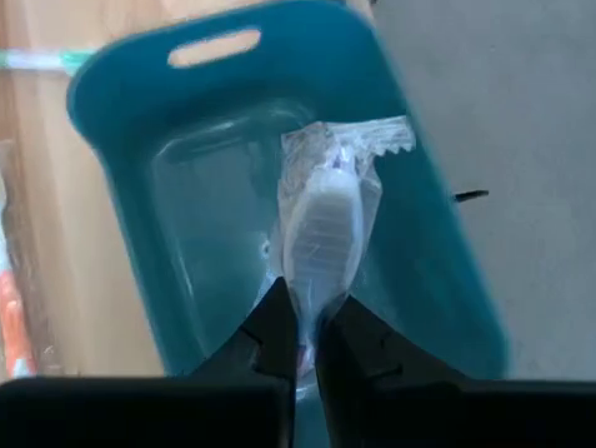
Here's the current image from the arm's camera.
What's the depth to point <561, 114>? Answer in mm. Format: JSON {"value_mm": 1268}
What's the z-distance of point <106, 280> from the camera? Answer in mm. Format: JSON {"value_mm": 223}
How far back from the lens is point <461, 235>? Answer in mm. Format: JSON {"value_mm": 175}
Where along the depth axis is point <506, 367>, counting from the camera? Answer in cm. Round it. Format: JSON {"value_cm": 17}
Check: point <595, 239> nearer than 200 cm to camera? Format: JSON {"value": true}
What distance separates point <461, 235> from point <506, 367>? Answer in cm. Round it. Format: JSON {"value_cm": 6}
